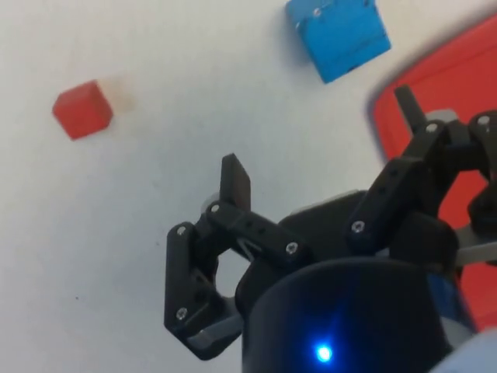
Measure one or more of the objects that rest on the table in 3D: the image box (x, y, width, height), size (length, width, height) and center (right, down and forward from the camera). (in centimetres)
red cube: [53, 81, 60, 59], [3.2, 3.0, 2.9], [-12.4, -6.0, 36.1] cm

